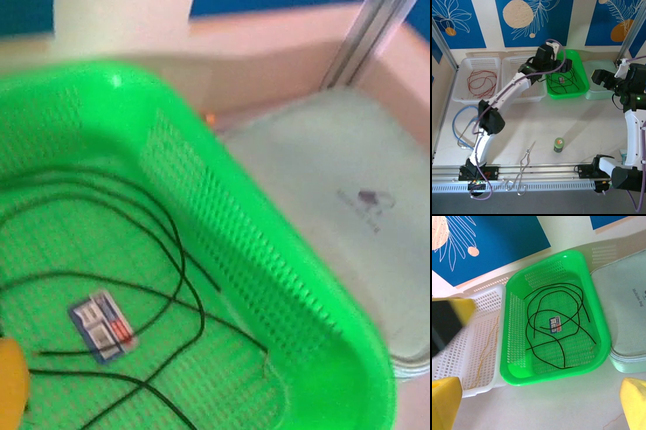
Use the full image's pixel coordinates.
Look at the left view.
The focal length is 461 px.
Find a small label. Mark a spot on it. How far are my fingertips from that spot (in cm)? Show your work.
Where the fingertips would meet: at (255, 361), depth ≈ 9.4 cm
Small label: at (102, 319), depth ≈ 36.3 cm
Ahead = object depth − fingertip depth = 36.3 − 9.4 = 26.9 cm
Right of the fingertips ≈ -11.7 cm
Down from the fingertips ≈ 6.7 cm
Straight-line distance = √(ahead² + right² + down²) = √(26.9² + (-11.7)² + 6.7²) = 30.1 cm
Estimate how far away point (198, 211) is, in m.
0.412
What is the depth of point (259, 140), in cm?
41.7
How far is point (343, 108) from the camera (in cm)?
48.3
